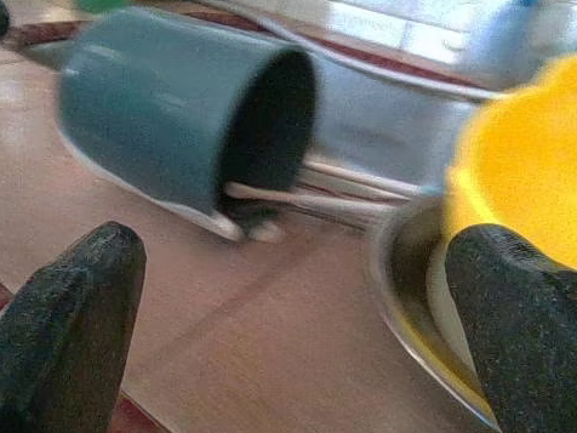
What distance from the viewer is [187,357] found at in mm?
155

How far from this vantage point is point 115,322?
79 mm

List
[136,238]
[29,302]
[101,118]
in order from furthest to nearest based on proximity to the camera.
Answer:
[101,118]
[136,238]
[29,302]

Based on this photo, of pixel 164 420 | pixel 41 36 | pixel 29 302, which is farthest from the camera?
pixel 41 36

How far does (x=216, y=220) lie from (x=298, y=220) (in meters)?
0.061

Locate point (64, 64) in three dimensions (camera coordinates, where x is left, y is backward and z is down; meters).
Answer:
(0.090, -0.194, -0.061)

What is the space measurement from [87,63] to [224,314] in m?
0.111

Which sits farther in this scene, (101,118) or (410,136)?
(410,136)

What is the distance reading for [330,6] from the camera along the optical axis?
0.643 meters

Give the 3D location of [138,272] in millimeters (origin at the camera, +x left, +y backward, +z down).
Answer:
(29, -92, 11)

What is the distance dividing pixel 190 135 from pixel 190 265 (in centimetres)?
5.5

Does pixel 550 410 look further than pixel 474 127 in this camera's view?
No

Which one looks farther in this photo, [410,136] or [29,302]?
[410,136]

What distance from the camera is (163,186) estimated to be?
0.599ft

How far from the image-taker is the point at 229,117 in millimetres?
157

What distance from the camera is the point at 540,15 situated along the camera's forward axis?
0.450 m

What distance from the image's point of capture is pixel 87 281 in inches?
2.81

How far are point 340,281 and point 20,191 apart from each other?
0.485ft

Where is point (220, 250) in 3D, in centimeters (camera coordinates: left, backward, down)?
(2.9, -20.3, 1.4)

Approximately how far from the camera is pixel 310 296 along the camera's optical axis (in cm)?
18.8

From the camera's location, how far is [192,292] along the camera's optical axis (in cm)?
18.0

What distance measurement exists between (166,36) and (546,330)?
0.168 meters
